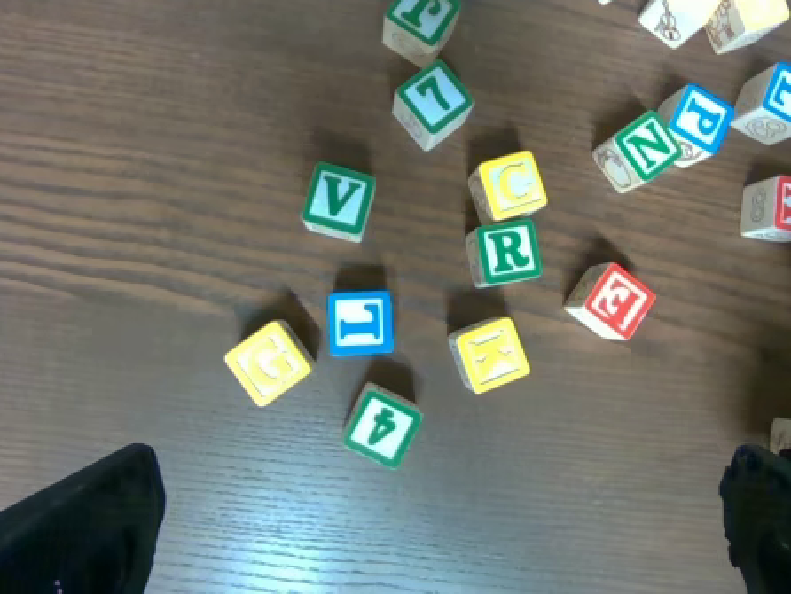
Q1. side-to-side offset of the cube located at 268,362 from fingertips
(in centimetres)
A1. 7.9 to the left

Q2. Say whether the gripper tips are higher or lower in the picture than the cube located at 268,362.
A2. lower

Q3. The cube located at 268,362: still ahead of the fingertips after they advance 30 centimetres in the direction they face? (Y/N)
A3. N

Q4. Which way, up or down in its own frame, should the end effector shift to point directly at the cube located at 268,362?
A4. down

